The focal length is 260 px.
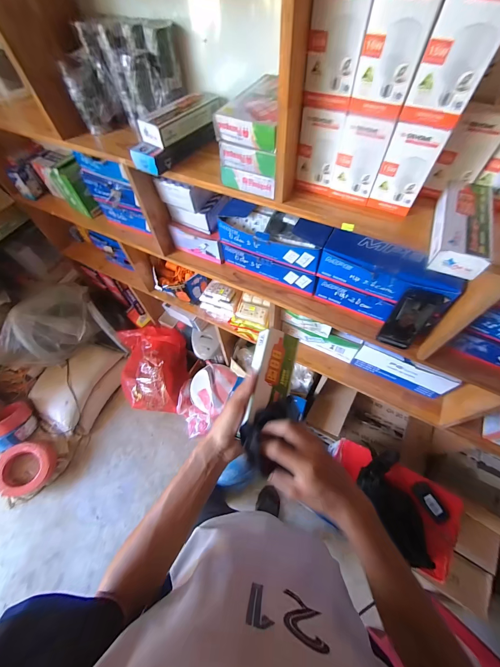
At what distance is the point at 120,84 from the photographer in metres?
0.61

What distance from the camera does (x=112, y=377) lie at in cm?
157.4

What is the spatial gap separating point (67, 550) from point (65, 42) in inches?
77.17

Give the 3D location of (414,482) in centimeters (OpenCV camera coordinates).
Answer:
(50.7, 46.0, 79.9)

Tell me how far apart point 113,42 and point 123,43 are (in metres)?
0.03

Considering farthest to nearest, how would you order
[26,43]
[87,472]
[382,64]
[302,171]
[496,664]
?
1. [87,472]
2. [496,664]
3. [26,43]
4. [302,171]
5. [382,64]

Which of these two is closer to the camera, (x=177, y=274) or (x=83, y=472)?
(x=177, y=274)

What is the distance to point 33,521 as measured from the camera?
1.37 metres

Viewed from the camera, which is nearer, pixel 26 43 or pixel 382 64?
pixel 382 64

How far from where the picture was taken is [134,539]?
0.36m

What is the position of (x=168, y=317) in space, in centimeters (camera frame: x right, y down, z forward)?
(-46.4, -9.2, 148.2)

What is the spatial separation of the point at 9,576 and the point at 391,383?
2.03 m

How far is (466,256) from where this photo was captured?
1.153 ft

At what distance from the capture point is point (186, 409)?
1.36 m

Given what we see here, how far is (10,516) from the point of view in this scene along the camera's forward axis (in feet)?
4.51

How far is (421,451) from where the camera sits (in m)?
1.01

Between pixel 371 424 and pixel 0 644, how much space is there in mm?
1162

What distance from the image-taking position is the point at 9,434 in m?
1.40

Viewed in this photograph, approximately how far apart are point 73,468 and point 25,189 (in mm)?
1401

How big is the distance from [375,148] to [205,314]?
2.583 feet

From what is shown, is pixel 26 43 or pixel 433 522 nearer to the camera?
pixel 26 43

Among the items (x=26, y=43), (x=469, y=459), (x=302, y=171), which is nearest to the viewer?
(x=302, y=171)

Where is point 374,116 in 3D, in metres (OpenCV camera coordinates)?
(0.177, -0.308, 0.368)
